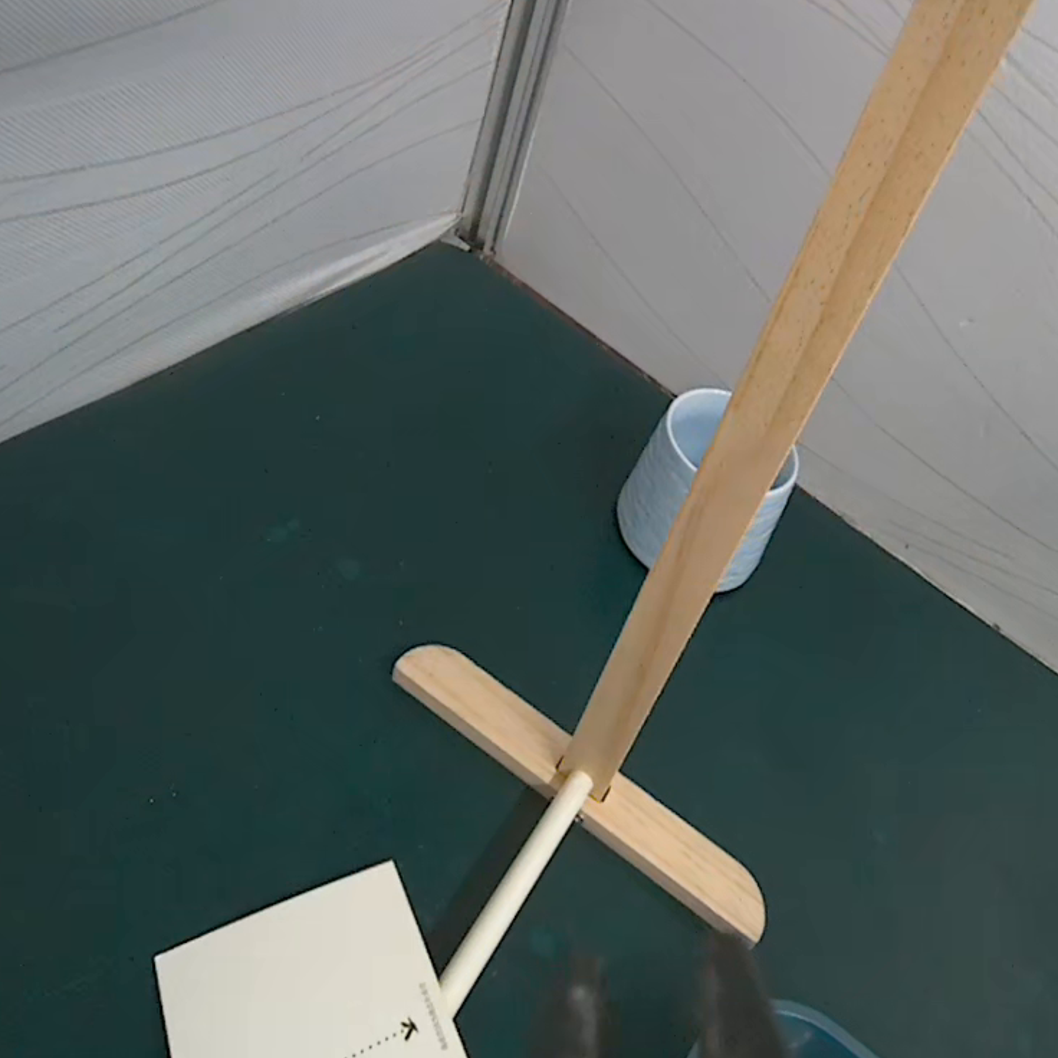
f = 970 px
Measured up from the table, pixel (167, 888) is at 0 millimeters.
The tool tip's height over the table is 354 millimeters.
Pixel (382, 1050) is 17 millimeters above the table.
